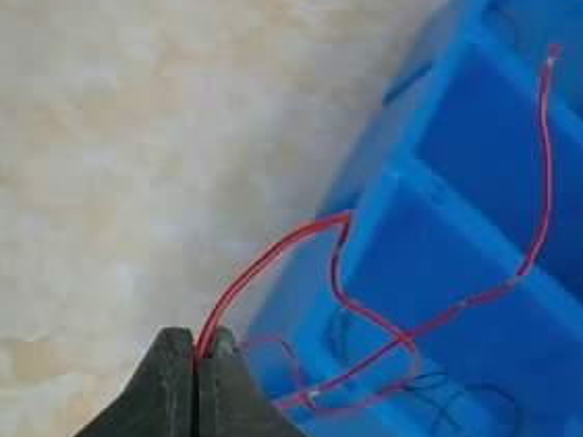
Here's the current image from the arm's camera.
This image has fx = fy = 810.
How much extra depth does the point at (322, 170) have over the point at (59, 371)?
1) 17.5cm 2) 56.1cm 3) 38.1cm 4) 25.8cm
1
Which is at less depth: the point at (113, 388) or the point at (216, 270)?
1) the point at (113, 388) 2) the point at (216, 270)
1
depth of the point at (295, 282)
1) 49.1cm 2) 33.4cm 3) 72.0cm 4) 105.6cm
1
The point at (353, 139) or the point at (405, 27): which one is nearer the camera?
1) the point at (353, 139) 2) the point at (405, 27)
1
